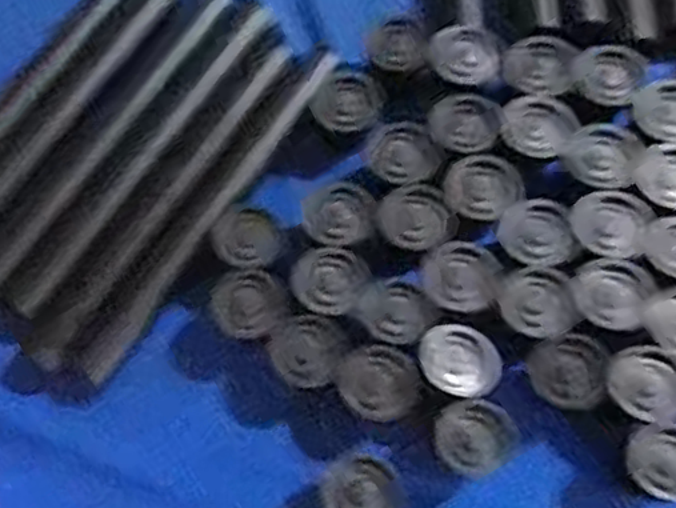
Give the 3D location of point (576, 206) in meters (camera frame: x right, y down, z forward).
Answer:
(0.118, -0.023, 0.406)

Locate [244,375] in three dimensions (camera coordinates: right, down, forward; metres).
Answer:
(-0.048, 0.063, 0.398)

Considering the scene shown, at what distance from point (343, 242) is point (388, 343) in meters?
0.06

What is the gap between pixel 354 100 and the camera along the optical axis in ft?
1.42

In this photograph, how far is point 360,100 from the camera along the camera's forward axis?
1.415 feet

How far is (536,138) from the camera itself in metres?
0.42

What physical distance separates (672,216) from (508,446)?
14.1 centimetres

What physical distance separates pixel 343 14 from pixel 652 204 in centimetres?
19.9

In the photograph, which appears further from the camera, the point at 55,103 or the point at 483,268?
the point at 55,103

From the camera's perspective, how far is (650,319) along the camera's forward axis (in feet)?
1.27

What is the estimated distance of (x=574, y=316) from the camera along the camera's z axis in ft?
1.27

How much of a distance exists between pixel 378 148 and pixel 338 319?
95 millimetres

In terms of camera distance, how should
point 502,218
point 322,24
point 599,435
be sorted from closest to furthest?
point 599,435 < point 502,218 < point 322,24

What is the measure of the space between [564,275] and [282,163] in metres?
0.15

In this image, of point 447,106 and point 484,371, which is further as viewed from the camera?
point 447,106

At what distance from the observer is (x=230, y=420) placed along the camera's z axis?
0.40m

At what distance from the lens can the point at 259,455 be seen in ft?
1.28

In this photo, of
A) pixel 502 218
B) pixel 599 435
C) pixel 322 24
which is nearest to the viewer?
pixel 599 435

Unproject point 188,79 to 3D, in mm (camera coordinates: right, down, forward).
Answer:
(-85, -98, 443)

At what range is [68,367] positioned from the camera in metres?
0.38

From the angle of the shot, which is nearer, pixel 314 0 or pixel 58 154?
pixel 58 154

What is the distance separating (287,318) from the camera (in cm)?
38.4

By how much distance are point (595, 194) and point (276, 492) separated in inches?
8.59
